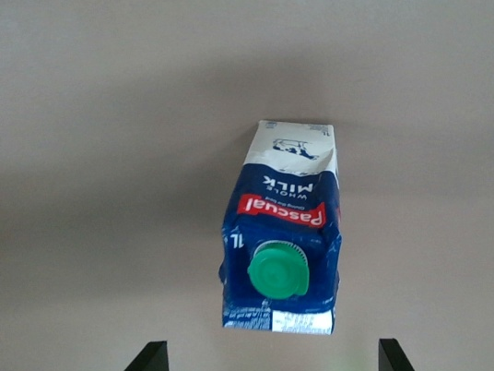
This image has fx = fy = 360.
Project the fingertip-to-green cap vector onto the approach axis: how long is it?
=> 4.0 cm
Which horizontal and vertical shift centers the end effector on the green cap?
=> 0.0 cm right / 2.5 cm up
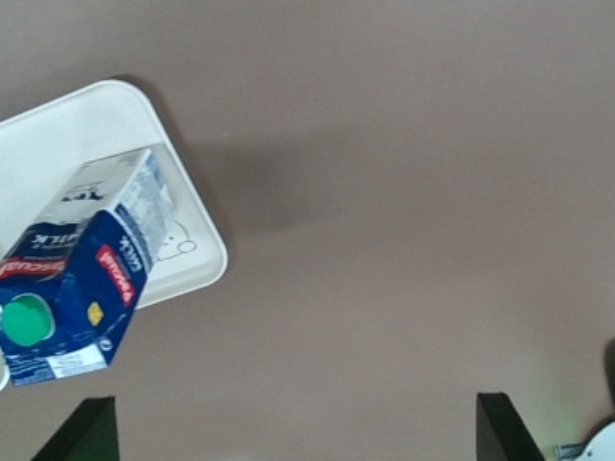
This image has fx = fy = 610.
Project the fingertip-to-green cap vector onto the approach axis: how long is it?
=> 21.4 cm
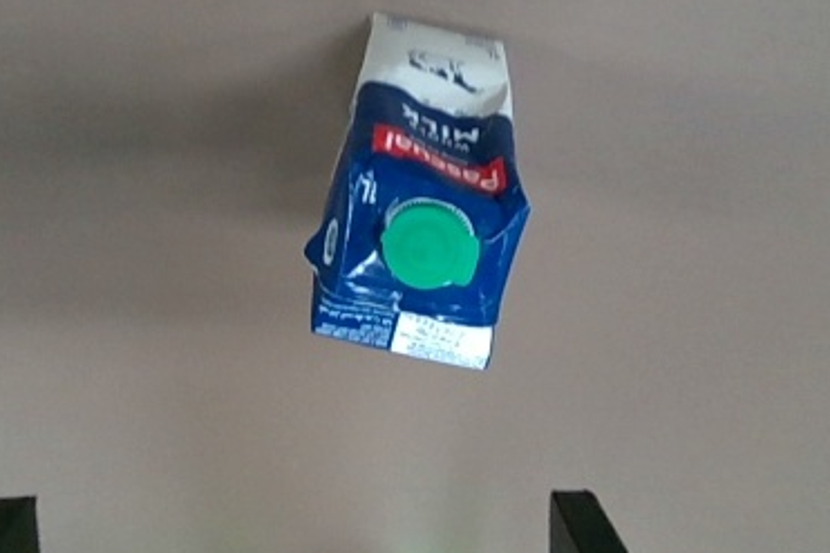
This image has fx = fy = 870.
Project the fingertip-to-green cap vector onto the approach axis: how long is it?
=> 15.6 cm
